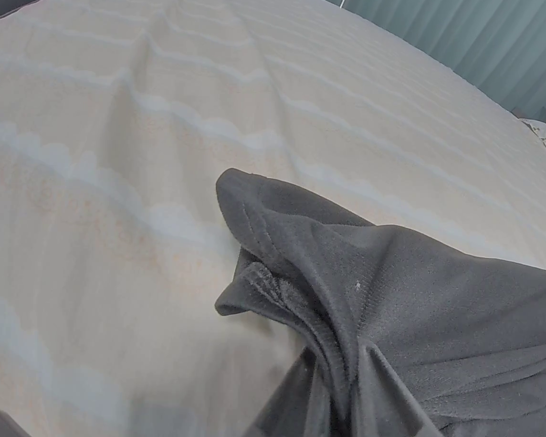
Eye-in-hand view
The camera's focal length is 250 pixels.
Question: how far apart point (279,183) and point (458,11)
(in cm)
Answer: approximately 164.9 cm

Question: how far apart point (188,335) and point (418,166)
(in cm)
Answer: approximately 21.9 cm

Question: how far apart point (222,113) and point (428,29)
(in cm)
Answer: approximately 156.6 cm

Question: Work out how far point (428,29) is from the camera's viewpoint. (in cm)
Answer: approximately 99.6 cm

